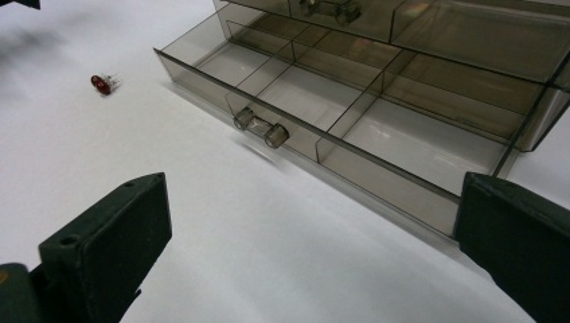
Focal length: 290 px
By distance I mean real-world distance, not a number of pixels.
- The spot at pixel (63, 53) is how far from the spot at pixel (313, 250)? Tell me briefly.
- I'd say 338 mm.
- Find the depth of the spot at pixel (374, 257). Tell me briefly.
- I'd say 125 mm.
- In this picture, how far from the camera is the spot at pixel (363, 310)? Tell me briefly.
- Its depth is about 113 mm.
- Can you tell how far the spot at pixel (301, 306) is from the camera? Tell me briefly.
- 117 mm.
- From this vantage point, how far off is the spot at pixel (63, 53)? Tell me briefly.
- Roughly 305 mm.
- If I'm looking through this camera, how far away is the spot at pixel (313, 250)? Tell me briefly.
- About 131 mm.
- Estimate how far from the lens the spot at pixel (54, 187) is. Tell me briefly.
- About 182 mm.
- How far apart are the spot at pixel (363, 310) and the spot at pixel (374, 257) in real space, point to point? Tell me briefly.
- Close to 22 mm.
